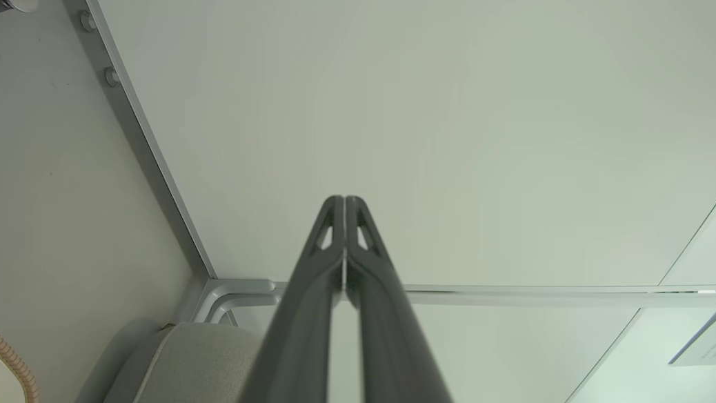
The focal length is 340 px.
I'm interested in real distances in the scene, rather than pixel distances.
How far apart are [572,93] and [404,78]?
0.902 feet

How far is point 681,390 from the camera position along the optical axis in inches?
48.66

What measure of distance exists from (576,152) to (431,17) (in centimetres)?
37.0

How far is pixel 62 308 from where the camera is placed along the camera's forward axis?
0.518 meters

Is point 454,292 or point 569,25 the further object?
point 454,292

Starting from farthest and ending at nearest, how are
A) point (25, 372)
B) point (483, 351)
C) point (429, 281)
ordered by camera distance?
point (483, 351) → point (429, 281) → point (25, 372)

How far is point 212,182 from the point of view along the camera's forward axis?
70.2cm

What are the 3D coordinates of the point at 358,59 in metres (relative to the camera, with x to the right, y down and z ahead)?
(0.002, -0.231, 0.533)

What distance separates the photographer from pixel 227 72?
54.9cm

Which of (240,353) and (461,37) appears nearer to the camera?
(461,37)

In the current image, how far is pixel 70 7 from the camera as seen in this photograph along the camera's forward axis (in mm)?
512

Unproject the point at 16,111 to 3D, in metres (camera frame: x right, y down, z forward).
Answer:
(-0.496, -0.130, 0.432)

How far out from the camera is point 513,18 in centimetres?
48.9

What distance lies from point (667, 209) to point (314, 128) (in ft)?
2.433

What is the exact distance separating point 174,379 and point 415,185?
56.9 centimetres

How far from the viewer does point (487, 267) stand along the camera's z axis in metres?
0.850

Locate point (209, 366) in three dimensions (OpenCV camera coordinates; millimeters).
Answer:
(-263, 293, 588)

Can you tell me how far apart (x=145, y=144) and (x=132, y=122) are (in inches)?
2.40

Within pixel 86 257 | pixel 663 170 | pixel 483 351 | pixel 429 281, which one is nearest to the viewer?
pixel 86 257

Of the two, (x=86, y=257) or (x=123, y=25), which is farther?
(x=86, y=257)

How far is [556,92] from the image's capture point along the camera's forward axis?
55.7cm

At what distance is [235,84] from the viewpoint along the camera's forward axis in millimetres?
563

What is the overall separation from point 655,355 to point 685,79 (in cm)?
96.2
